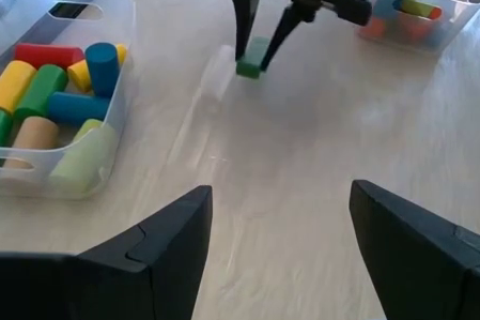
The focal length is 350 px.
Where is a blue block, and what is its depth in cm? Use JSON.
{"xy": [72, 108], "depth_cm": 31.5}
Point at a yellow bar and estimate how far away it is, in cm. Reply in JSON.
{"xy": [3, 97], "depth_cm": 31.4}
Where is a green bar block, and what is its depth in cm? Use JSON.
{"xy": [48, 82], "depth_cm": 32.9}
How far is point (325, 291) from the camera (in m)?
0.264
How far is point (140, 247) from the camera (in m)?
0.062
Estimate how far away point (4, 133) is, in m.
0.299
